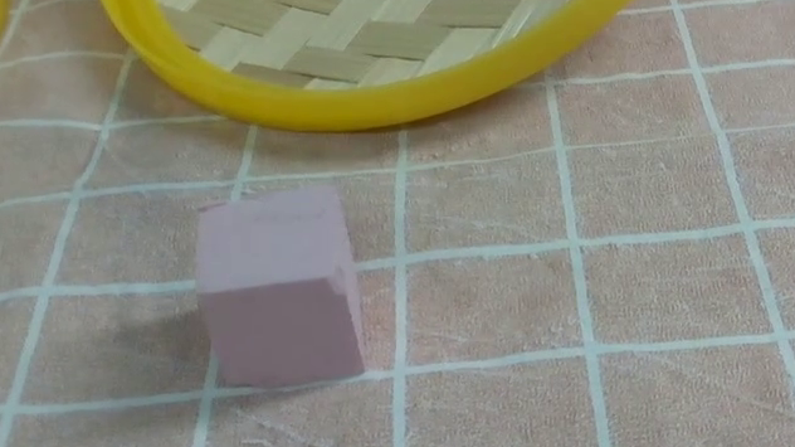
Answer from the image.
The pink cube measures 36 millimetres across.
